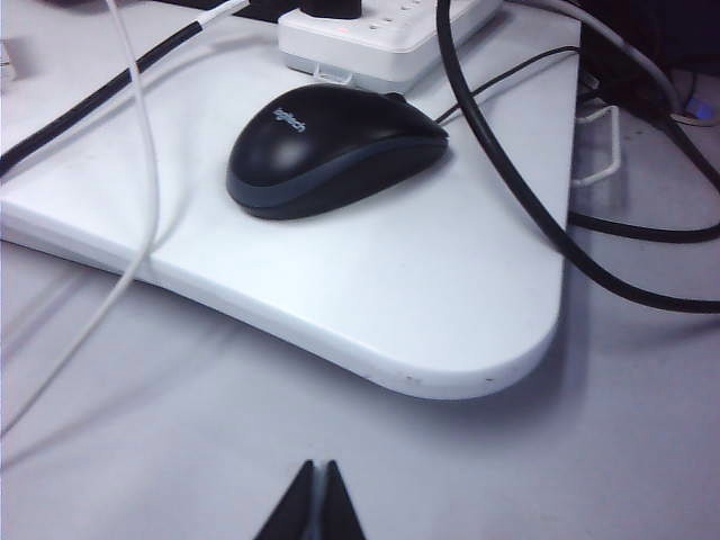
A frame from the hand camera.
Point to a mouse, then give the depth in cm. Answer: [333, 146], 20.7 cm
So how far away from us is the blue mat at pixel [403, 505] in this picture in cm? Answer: I can't answer that: there isn't a blue mat in the photo.
